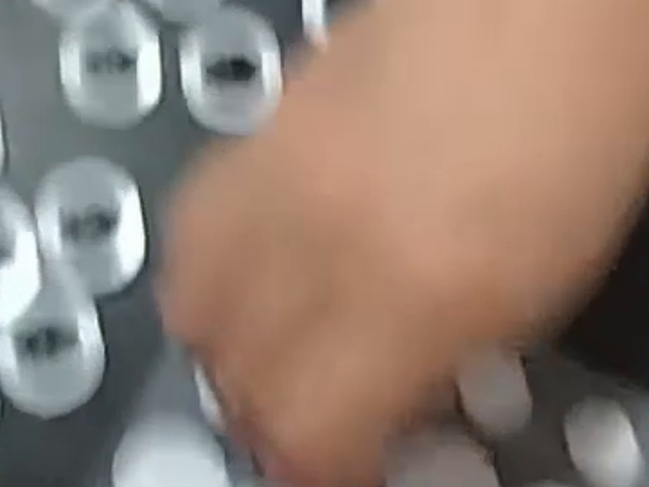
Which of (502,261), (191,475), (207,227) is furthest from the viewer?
(191,475)

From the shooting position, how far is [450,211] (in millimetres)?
199

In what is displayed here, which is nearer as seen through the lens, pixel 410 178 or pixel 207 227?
pixel 410 178

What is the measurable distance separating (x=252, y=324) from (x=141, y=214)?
0.271 feet

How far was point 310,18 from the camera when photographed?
309 millimetres

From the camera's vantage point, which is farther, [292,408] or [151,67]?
[151,67]

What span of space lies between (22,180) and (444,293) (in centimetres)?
13.7

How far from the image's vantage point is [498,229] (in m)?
0.199

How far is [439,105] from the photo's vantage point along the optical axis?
21.6 centimetres

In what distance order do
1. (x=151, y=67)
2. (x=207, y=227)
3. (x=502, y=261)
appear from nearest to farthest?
(x=502, y=261) → (x=207, y=227) → (x=151, y=67)

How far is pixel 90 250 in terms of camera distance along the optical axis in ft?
0.908

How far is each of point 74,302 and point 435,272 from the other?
0.118 metres

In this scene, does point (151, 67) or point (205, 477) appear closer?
point (205, 477)

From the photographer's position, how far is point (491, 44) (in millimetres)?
226

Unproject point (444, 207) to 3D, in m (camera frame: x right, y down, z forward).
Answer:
(0.022, -0.007, 0.199)

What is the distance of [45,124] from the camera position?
28.8cm

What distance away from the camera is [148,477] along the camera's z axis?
0.863 feet

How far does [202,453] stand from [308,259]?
83 mm

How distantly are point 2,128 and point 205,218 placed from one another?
86mm

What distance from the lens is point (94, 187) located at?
283 mm

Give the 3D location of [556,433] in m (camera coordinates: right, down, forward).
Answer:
(0.060, 0.050, 0.278)

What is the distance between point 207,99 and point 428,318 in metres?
0.125

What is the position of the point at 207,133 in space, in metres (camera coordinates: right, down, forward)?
(-0.032, -0.030, 0.293)
